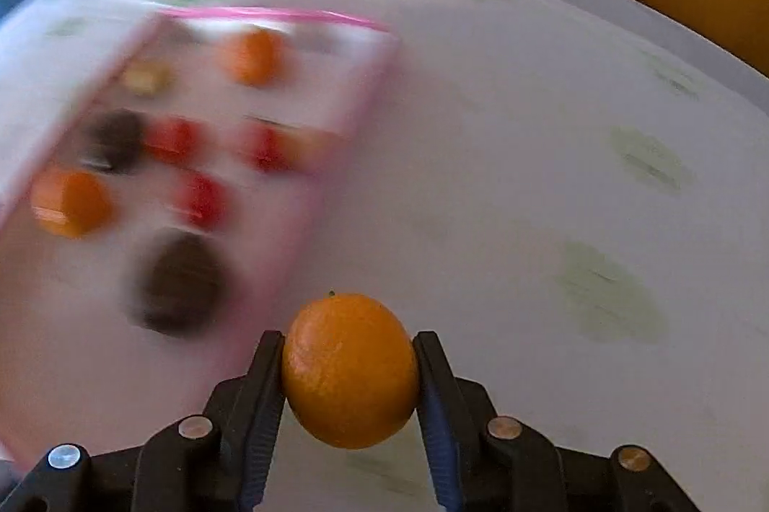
Perspective aside, which is larger in reality, the pink-rimmed tray at (42, 345) or the dark wrinkled fruit at (183, 283)?
The pink-rimmed tray
From where the camera sits, is the pink-rimmed tray at (42, 345) farther or closer than the small orange at (348, 358)?
Farther
right or left: where does the red tomato at (199, 201) have to go to get to the pink-rimmed tray at (42, 345)?
Left
To be at the small orange at (348, 358), must the dark wrinkled fruit at (183, 283) go farther from the camera or closer to it?
Closer
is the pink-rimmed tray at (42, 345) left or right of the dark wrinkled fruit at (183, 283) in this picture?
Left
